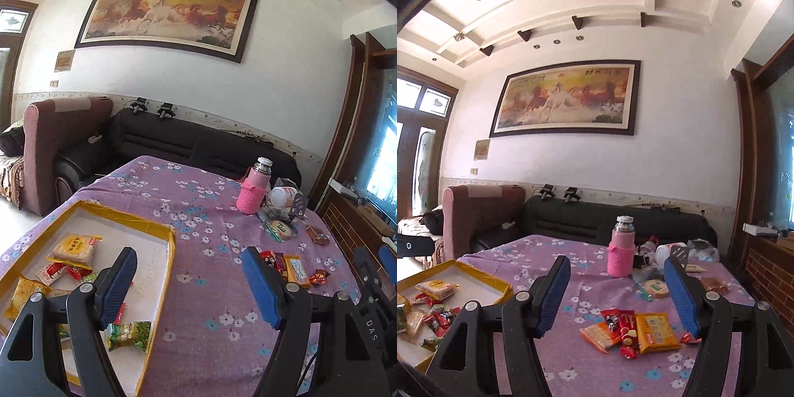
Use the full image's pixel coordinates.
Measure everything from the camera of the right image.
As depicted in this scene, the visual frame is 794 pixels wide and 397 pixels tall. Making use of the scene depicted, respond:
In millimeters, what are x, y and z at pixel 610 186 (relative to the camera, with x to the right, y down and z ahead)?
(148, -118, 1883)

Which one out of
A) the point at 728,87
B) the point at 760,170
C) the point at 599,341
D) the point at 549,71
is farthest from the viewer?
the point at 549,71

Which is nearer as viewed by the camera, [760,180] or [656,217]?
[760,180]

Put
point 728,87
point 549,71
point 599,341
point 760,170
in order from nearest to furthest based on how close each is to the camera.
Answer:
point 599,341, point 760,170, point 728,87, point 549,71

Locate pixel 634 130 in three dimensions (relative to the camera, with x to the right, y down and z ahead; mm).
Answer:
(377, -702, 1806)

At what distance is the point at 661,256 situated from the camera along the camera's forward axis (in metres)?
0.624

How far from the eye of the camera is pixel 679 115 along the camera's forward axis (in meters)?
1.689

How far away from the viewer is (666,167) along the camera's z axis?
5.720 feet

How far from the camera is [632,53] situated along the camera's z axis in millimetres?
1788

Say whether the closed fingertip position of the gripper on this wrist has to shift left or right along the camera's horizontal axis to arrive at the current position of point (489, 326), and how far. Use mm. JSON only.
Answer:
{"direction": "left", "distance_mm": 62}

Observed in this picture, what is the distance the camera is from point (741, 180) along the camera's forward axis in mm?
1319

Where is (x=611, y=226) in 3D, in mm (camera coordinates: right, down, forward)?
(136, 241, 1591)

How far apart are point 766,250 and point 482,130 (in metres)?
3.395

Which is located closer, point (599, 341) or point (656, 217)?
point (599, 341)

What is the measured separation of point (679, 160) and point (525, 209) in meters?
1.613

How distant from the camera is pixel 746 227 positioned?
1.058 meters

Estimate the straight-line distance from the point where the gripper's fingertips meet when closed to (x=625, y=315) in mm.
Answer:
248

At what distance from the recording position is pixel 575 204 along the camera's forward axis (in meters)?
1.787

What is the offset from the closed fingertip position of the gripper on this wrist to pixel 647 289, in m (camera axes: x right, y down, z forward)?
(0.118, 0.196, 0.314)

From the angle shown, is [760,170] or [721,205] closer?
[760,170]

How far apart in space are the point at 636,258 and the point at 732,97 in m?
2.189

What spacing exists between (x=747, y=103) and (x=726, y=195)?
103.1 centimetres

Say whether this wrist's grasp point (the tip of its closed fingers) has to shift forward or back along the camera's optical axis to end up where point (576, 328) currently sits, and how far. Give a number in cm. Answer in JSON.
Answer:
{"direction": "forward", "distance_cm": 17.1}

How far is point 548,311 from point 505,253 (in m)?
0.628

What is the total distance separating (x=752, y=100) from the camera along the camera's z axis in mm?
1062

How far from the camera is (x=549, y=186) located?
1926 mm

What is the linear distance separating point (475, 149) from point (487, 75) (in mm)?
1372
